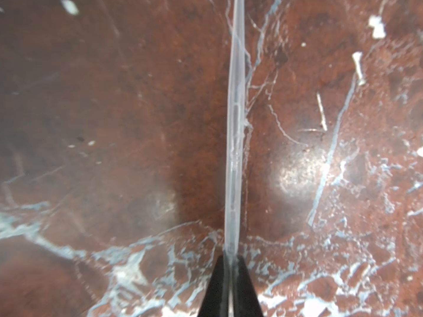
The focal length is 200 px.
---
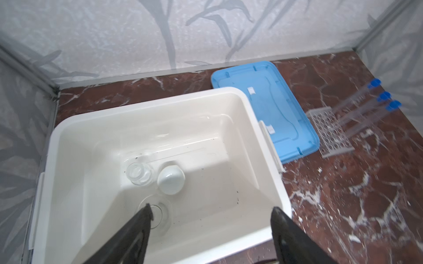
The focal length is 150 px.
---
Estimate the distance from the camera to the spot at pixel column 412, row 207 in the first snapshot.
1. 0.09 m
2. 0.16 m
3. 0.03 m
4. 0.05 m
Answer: 1.
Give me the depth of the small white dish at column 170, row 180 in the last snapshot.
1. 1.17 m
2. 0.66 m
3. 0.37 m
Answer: 3.
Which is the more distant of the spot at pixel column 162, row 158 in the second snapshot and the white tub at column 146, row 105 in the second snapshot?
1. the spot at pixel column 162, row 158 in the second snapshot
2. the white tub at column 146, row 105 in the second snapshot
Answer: 1.
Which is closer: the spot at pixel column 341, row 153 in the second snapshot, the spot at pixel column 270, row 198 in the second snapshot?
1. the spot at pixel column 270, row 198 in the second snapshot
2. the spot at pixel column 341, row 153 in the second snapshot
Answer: 1.
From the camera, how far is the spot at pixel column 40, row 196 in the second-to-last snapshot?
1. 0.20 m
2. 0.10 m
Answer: 2.
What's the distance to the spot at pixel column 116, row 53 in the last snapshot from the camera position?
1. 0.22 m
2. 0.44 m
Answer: 2.
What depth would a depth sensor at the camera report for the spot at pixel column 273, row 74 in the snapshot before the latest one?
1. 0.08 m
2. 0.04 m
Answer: 1.
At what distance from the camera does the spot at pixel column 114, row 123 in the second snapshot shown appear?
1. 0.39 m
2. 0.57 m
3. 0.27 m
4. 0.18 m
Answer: 3.
